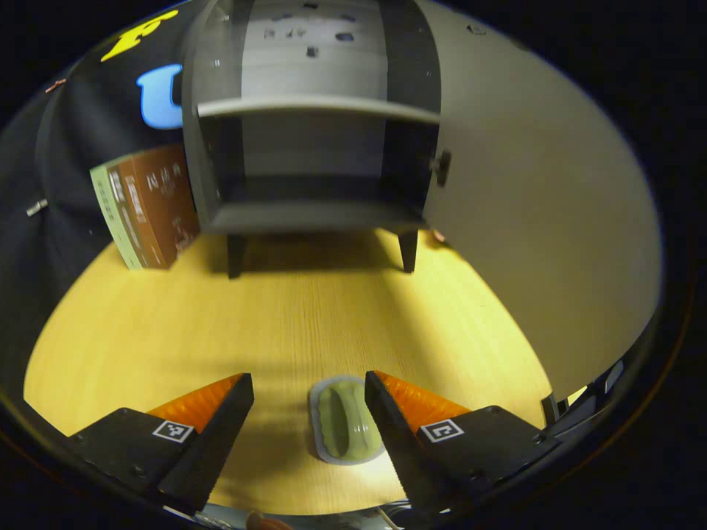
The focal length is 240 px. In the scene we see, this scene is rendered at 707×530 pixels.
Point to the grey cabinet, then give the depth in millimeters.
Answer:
[309, 213], 346 millimeters

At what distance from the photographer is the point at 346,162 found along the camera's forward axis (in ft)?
1.835

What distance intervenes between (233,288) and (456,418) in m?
0.368

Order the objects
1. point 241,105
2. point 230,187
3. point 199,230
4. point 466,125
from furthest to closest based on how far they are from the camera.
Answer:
point 199,230
point 230,187
point 466,125
point 241,105

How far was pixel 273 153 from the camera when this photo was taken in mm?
504

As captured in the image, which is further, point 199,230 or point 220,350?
point 199,230

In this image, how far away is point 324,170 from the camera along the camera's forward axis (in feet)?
1.845

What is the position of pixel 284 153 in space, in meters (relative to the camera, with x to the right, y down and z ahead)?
(-0.159, -0.320, 0.511)

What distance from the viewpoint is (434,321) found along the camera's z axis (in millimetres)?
351

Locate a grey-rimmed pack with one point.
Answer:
[346, 427]

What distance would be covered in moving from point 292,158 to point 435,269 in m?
0.449

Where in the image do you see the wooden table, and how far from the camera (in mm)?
[280, 316], 317 mm

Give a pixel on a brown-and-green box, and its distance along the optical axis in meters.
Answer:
(147, 206), 0.284 meters

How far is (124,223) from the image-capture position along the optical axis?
278 millimetres

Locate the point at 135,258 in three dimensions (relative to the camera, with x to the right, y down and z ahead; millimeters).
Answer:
(-441, -18, 330)

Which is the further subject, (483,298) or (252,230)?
(483,298)

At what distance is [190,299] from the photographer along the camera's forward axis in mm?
309

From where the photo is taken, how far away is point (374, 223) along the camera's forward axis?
13.67 inches

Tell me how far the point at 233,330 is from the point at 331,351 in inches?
5.48

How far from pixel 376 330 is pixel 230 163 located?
0.431m

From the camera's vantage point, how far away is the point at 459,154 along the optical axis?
0.263 meters
